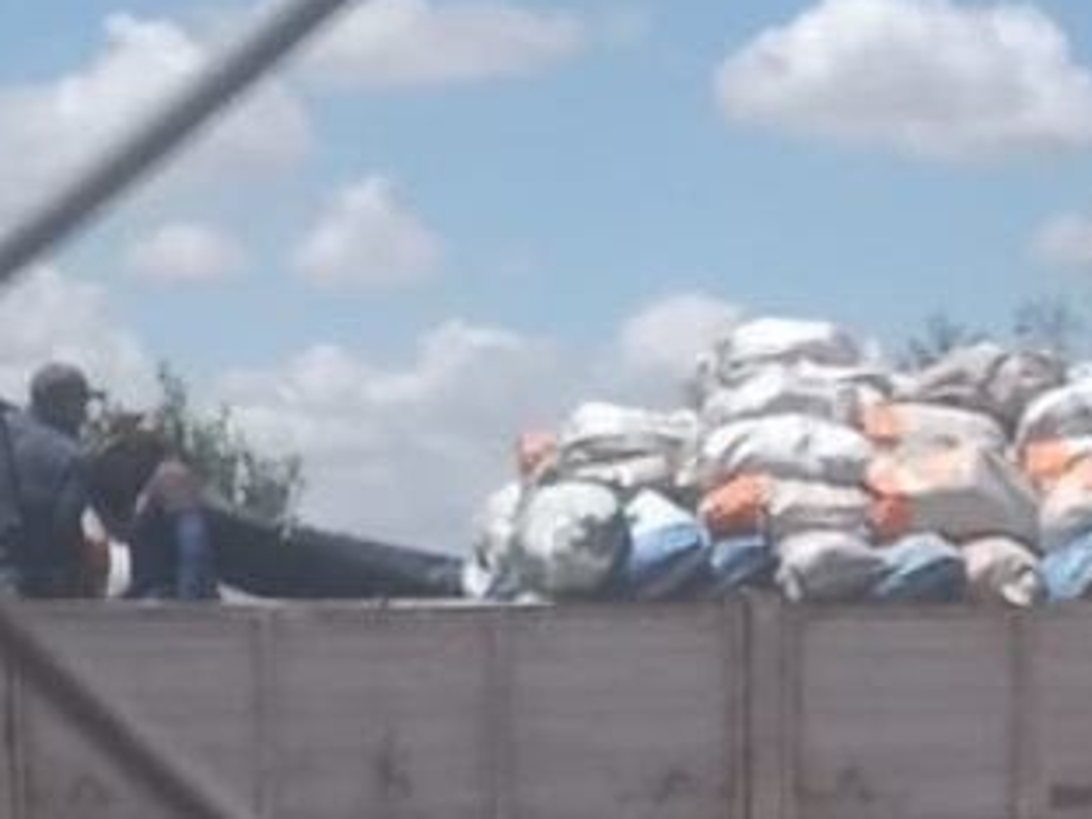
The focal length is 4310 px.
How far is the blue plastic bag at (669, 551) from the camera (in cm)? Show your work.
Edges: (655, 491), (655, 599)
True span ≈ 30.6 cm
Apparent span = 599 - 491 = 108 px
Distance from the camera = focal length · true span / apparent span = 4310 · 30.6 / 108 = 1221.2 cm
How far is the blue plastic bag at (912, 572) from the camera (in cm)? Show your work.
Edges: (871, 583), (967, 583)
True span ≈ 27.1 cm
Apparent span = 967 - 871 = 96 px
Distance from the camera = focal length · true span / apparent span = 4310 · 27.1 / 96 = 1216.7 cm
